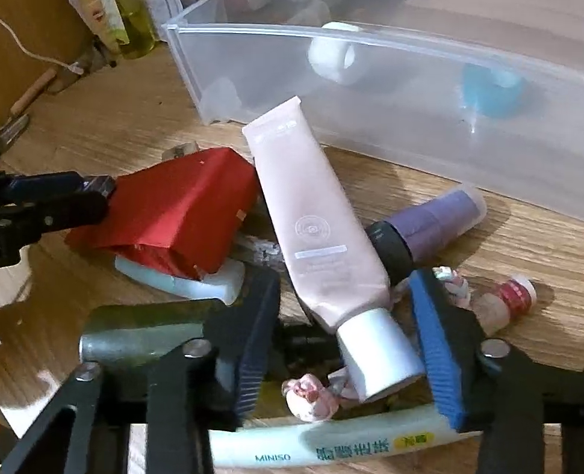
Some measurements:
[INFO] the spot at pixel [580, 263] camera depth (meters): 0.13
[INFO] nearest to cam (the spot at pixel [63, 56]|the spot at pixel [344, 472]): spot at pixel [344, 472]
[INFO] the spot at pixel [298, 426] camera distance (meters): 0.11
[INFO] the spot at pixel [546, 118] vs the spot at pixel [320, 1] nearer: spot at pixel [546, 118]
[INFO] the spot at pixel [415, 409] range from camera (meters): 0.11
